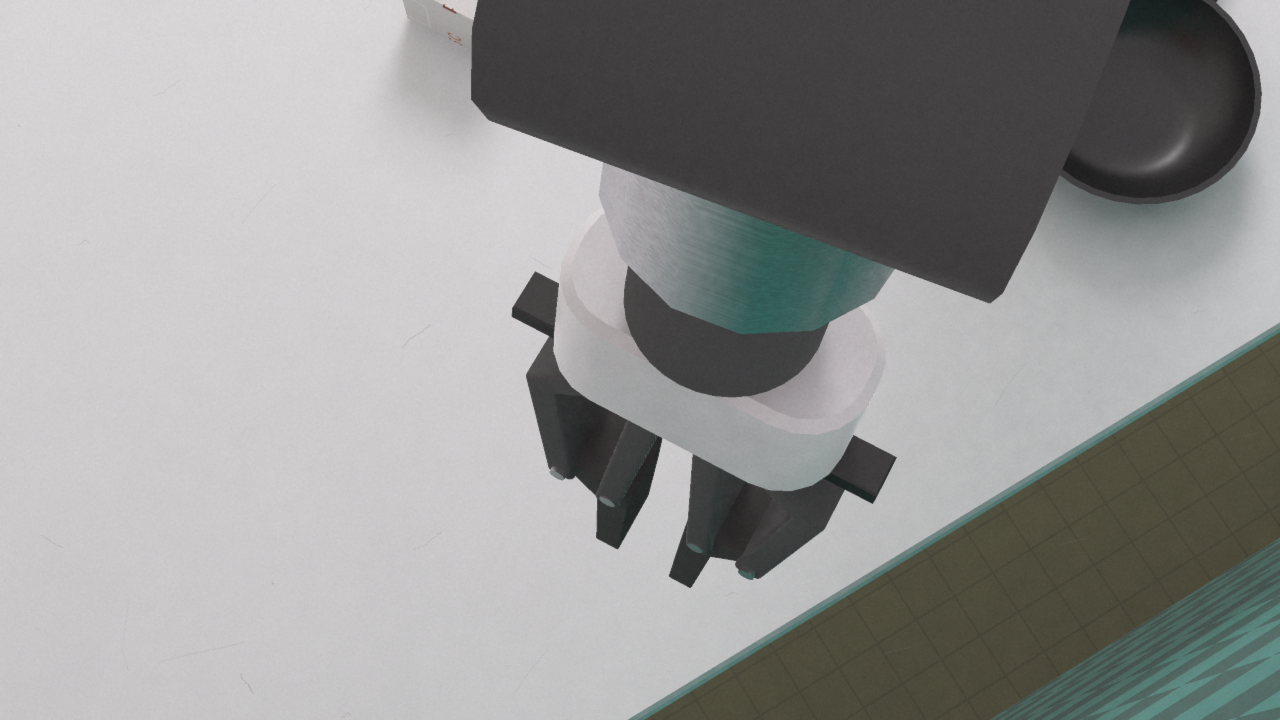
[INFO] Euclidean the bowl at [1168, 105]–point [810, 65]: 66.4 cm
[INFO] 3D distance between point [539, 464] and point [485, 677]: 9.5 cm
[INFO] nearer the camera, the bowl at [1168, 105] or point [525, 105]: point [525, 105]
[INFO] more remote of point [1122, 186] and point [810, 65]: point [1122, 186]
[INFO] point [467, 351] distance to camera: 85.9 cm
